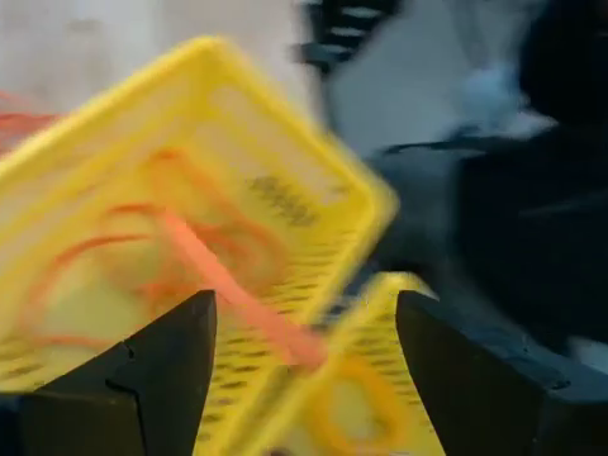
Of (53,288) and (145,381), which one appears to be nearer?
(145,381)

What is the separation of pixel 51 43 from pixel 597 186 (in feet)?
2.315

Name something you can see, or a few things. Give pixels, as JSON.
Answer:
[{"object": "orange band", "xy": [229, 294]}]

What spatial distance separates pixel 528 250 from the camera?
2.196 feet

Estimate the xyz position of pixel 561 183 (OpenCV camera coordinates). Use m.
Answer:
(0.387, -0.068, 0.648)

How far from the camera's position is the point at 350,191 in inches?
7.75

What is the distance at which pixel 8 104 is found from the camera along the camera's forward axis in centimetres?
32.5

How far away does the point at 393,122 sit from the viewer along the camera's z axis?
1.809m

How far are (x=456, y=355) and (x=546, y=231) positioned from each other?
66.2cm

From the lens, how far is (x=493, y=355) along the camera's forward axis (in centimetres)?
7.1

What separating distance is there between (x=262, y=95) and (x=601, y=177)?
612mm

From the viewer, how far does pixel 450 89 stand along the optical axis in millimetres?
2085

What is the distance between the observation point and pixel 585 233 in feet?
2.022

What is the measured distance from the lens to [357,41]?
76.5cm

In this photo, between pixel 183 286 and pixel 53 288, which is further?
pixel 183 286

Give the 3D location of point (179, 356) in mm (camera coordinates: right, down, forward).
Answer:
(-23, 23, 72)

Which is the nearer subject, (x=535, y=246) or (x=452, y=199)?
(x=535, y=246)

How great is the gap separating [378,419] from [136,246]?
0.138 m
